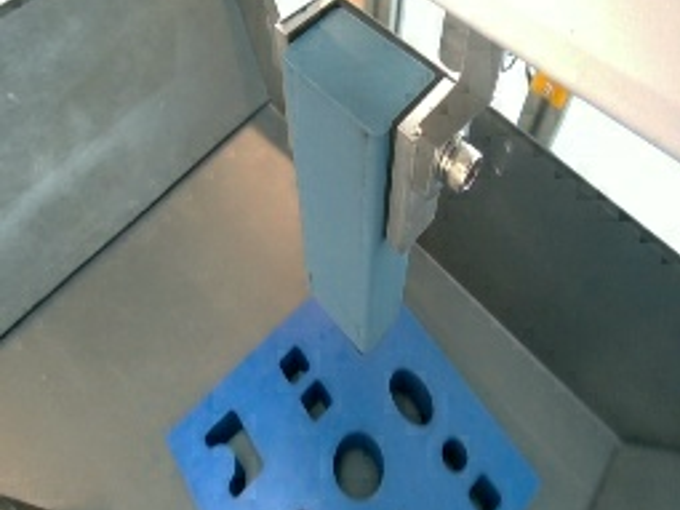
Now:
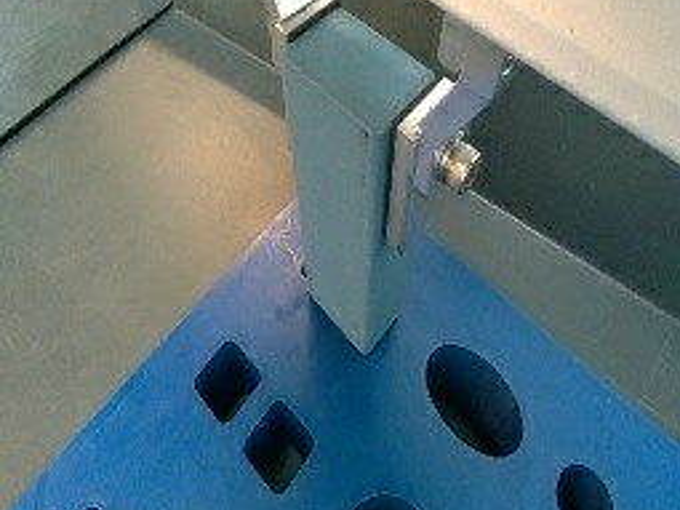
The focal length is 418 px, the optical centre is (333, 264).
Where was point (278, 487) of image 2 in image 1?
[314, 418]
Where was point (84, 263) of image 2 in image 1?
[214, 279]
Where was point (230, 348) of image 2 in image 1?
[296, 350]
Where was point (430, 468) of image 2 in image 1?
[384, 424]
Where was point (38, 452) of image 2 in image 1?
[194, 380]
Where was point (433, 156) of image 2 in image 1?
moved
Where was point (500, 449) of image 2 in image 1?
[427, 425]
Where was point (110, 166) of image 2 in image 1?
[228, 219]
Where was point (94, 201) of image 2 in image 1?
[219, 241]
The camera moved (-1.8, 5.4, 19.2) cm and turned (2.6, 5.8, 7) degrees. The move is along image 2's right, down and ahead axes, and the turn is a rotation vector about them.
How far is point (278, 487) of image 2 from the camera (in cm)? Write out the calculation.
In image 1: (314, 418)
Lens distortion: small, but non-square pixels can throw off triangulation
Depth by eye ~ 20.8 cm
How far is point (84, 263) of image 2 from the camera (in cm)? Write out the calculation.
In image 1: (214, 279)
Lens distortion: small
With the camera's turn undone = (214, 279) rotated by (-2.6, -5.8, -7) degrees = (170, 316)
Parallax in x = 170 - 84 = 86 px
Pixels from centre = 170 - 333 = -163 px
Depth = (focal length * move right - pixels from centre * move ahead) / parallax = (418 * (-1.8) - (-163) * 19.2) / 86 = (-752.4 - (-3129.6)) / 86 = 2377.2 / 86 = 27.6 cm
